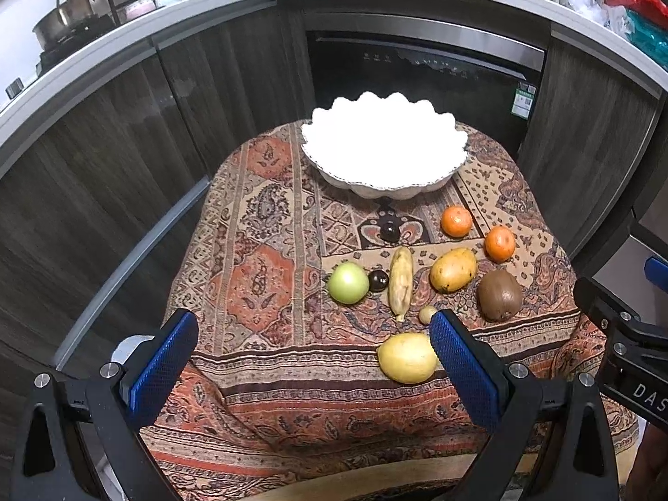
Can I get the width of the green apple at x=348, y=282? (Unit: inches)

1.9 inches

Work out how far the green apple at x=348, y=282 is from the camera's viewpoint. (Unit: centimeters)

31.3 centimeters

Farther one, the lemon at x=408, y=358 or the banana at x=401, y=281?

The banana

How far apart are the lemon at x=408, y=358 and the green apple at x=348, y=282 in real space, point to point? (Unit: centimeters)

10.9 centimeters

